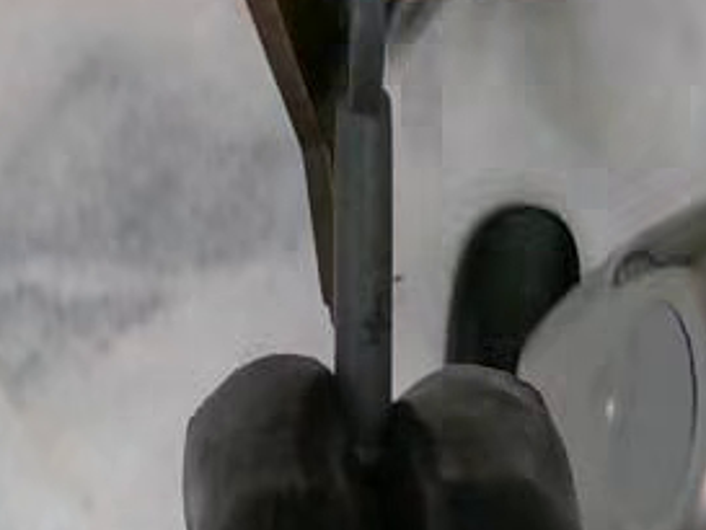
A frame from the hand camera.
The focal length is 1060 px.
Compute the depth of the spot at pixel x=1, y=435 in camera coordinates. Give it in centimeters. Close to 61.5 cm.
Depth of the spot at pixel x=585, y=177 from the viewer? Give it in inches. Approximately 23.8 in.
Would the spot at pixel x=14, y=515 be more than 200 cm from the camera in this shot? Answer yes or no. no
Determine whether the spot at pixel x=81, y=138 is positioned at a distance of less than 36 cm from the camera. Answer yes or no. no
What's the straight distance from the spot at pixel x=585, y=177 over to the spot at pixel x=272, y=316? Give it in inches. Approximately 7.6 in.
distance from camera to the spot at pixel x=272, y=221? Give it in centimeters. Estimated at 60.5 cm.
